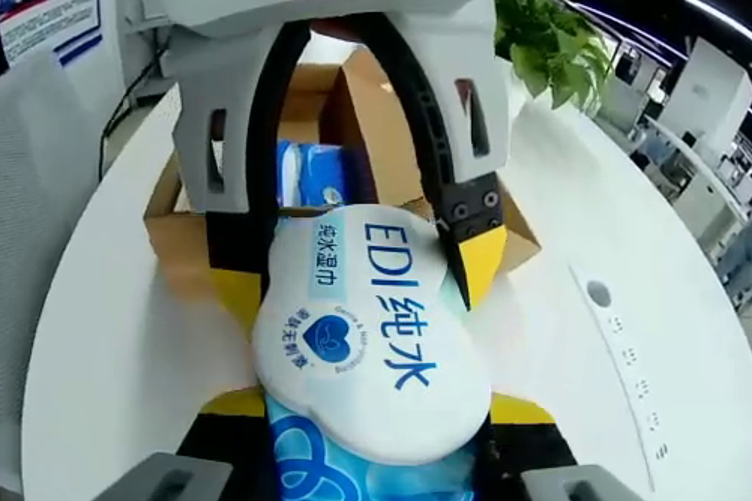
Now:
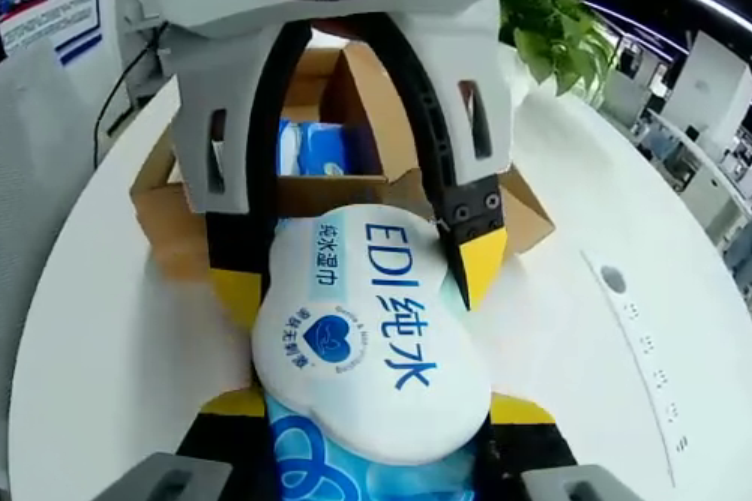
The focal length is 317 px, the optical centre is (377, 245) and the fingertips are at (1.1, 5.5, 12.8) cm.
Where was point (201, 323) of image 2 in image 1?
[204, 329]
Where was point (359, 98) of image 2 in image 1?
[356, 119]
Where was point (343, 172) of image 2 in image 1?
[341, 197]
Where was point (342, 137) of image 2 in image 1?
[341, 160]
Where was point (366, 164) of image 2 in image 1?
[363, 189]
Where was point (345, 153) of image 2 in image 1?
[344, 177]
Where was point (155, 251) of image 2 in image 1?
[162, 263]
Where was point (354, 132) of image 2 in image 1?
[352, 155]
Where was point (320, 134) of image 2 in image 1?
[319, 157]
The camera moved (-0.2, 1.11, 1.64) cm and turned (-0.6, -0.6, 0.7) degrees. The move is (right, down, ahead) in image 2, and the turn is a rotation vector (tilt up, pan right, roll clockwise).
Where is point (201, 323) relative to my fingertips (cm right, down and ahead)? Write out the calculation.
Same point in image 1: (204, 329)
Lens distortion: too large to triangulate
Estimated depth ≈ 18.8 cm
Right of the camera ≈ -12.0 cm
Down from the camera ≈ 5.3 cm
From the fingertips = (right, down, depth) - fingertips = (-12.0, 5.3, 18.8) - (1.1, 5.5, 12.8) = (-13.1, -0.2, 6.0) cm
Is that point where the fingertips would close? no
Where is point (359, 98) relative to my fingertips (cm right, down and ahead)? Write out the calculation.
Same point in image 1: (356, 119)
Lens distortion: too large to triangulate
Estimated depth ≈ 24.7 cm
Right of the camera ≈ -1.5 cm
Down from the camera ≈ -12.5 cm
From the fingertips = (right, down, depth) - fingertips = (-1.5, -12.5, 24.7) - (1.1, 5.5, 12.8) = (-2.6, -18.0, 11.9) cm
Is that point where the fingertips would close? no
